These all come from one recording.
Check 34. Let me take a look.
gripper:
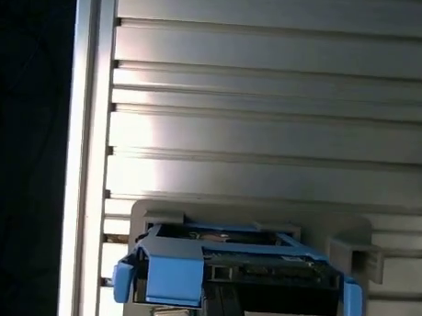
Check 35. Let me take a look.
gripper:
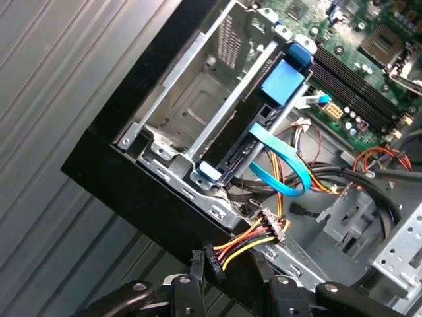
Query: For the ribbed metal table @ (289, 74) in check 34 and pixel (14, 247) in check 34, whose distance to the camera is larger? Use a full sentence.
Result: Comparing how far the ribbed metal table @ (289, 74) in check 34 and pixel (14, 247) in check 34 are from the camera, the farther is pixel (14, 247) in check 34.
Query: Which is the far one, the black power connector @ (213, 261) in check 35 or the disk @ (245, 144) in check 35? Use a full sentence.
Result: From the camera's viewpoint, the farther of the black power connector @ (213, 261) in check 35 and the disk @ (245, 144) in check 35 is the disk.
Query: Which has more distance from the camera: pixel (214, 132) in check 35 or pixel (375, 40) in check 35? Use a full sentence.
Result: When pixel (375, 40) in check 35 and pixel (214, 132) in check 35 are compared by camera distance, the farther is pixel (375, 40) in check 35.
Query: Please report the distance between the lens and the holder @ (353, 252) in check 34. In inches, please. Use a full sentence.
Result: The distance from the camera to the holder @ (353, 252) in check 34 is 12.7 inches.
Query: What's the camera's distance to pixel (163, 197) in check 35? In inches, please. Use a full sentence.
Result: From the lens, pixel (163, 197) in check 35 is about 7.0 inches away.
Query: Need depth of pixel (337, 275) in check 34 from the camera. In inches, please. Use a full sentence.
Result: The distance from the camera to pixel (337, 275) in check 34 is 7.1 inches.
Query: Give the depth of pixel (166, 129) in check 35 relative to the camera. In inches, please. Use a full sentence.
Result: The camera's distance to pixel (166, 129) in check 35 comes out to 13.6 inches.
